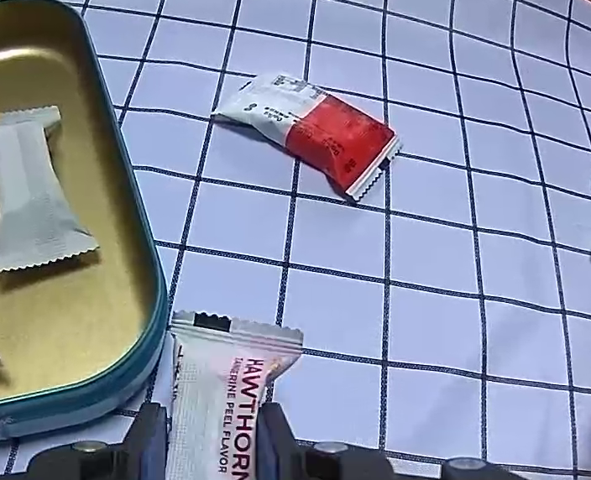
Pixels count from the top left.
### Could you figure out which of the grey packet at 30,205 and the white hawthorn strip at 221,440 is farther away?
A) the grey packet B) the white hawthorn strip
A

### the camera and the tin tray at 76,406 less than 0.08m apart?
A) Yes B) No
B

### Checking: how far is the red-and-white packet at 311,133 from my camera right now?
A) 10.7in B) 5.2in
A

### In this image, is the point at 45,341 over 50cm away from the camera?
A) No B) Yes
A

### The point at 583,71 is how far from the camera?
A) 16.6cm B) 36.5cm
B

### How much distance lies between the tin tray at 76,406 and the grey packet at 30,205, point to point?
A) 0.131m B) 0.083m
B

